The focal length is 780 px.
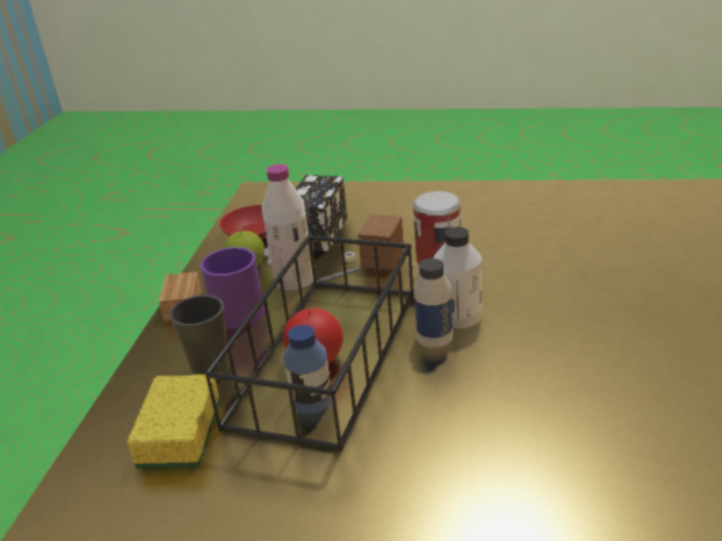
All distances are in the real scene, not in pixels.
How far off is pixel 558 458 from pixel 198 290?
57.3 centimetres

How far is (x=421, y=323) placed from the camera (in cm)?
97.4

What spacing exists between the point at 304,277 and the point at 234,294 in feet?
0.433

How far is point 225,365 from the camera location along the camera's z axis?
3.200 feet

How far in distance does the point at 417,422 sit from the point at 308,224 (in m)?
0.435

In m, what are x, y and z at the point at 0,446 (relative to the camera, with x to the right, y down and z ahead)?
(-1.006, 0.493, 2.176)

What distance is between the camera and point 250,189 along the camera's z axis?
1.445m

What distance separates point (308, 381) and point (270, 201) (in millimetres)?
302

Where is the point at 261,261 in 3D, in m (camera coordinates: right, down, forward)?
(-0.152, -0.014, 1.190)

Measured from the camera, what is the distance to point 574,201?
1.294 metres

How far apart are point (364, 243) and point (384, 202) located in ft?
0.980

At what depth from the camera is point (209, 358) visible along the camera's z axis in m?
0.949

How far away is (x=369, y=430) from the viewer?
867 millimetres

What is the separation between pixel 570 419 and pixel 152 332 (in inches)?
22.31

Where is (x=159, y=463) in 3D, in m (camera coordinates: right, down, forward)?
(-0.219, 0.209, 0.843)

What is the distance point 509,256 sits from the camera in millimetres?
1160

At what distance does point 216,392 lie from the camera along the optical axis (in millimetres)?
920

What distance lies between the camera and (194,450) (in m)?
0.830
